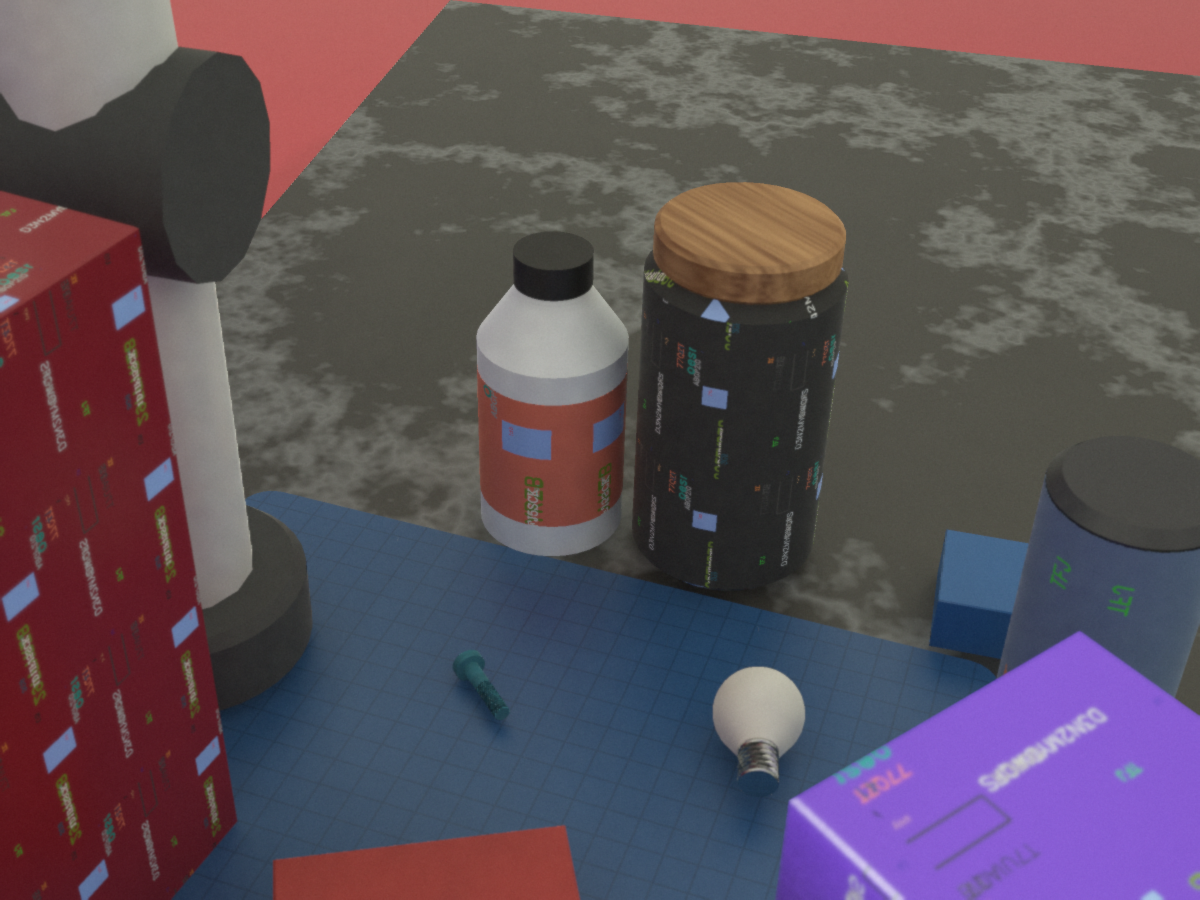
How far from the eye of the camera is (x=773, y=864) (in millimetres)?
498

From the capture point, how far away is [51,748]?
404 millimetres

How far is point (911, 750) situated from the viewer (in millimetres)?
265

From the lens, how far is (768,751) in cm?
50.9

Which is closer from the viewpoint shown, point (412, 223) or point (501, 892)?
point (501, 892)

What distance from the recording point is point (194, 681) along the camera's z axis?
45.9cm

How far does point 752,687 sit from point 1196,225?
49.6cm

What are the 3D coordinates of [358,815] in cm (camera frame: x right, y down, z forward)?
(-7.9, 12.0, 51.1)

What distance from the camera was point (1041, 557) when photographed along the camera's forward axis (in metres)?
0.455

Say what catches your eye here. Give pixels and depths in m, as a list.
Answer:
- bolt [475, 674]: 0.554 m
- jar [736, 382]: 0.543 m

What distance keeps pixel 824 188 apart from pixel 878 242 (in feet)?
0.224

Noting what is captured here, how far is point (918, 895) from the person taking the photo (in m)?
0.240

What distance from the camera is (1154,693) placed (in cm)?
27.7

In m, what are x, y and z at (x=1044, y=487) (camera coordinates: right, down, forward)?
(0.130, 0.011, 0.452)

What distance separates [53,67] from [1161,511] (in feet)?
1.075

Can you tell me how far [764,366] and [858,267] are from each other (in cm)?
30.2

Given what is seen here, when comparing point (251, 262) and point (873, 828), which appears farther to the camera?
point (251, 262)

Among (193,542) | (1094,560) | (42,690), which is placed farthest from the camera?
(193,542)
